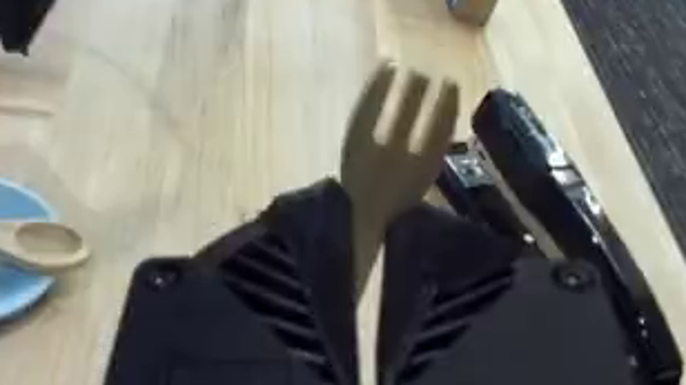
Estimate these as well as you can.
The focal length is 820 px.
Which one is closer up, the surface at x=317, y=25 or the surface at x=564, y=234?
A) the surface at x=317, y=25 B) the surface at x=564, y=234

B

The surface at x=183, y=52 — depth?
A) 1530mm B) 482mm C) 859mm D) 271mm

B

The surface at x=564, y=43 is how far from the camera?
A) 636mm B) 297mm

A

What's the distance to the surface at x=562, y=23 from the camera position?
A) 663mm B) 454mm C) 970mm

A

